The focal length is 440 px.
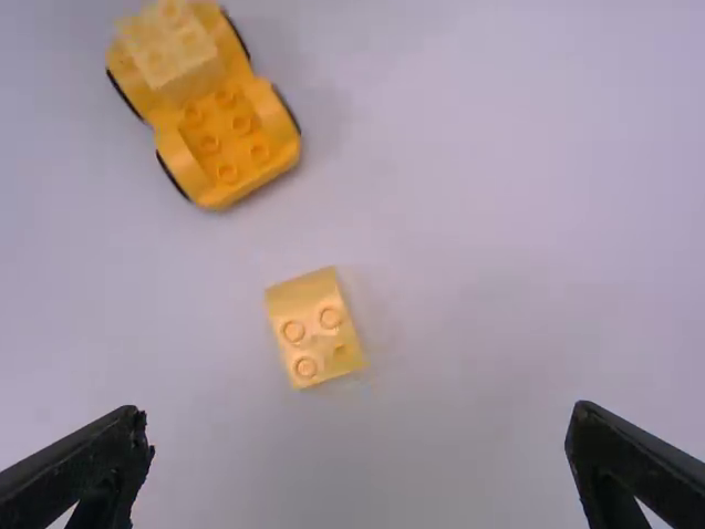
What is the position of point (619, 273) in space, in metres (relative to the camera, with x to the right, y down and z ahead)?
(0.123, 0.004, 0.198)

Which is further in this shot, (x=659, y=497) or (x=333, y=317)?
(x=333, y=317)

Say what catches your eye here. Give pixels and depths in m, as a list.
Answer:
- block (317, 328): 0.170 m

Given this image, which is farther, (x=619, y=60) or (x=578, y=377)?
(x=619, y=60)

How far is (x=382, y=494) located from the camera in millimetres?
182

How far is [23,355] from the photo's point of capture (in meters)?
0.194

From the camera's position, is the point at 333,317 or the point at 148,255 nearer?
the point at 333,317

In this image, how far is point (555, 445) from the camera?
185mm

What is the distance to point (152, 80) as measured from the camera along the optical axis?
6.90 inches

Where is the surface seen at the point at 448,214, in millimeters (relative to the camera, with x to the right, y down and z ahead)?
(45, -24, 204)

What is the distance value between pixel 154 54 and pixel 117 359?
0.131 meters

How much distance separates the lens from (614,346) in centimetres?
19.2

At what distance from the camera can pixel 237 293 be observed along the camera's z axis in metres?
0.198

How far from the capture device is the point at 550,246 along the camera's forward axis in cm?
20.0

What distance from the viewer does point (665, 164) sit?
0.679ft

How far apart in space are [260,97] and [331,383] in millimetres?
125

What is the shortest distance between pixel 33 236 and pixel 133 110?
77 mm

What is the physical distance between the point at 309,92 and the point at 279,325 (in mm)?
118
